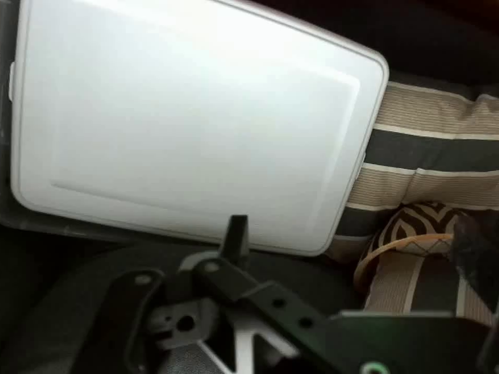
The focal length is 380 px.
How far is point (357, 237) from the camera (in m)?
0.80
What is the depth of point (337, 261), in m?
0.81
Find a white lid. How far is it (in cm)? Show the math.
Location: (195, 104)
Edge pixels: (13, 90), (366, 142)
Apparent size = sqrt((366 - 13)^2 + (142 - 90)^2) = 357 px
True size: about 56.9 cm
Depth = focal length * true size / apparent size = 380 * 56.9 / 357 = 60.6 cm
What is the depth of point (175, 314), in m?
0.11
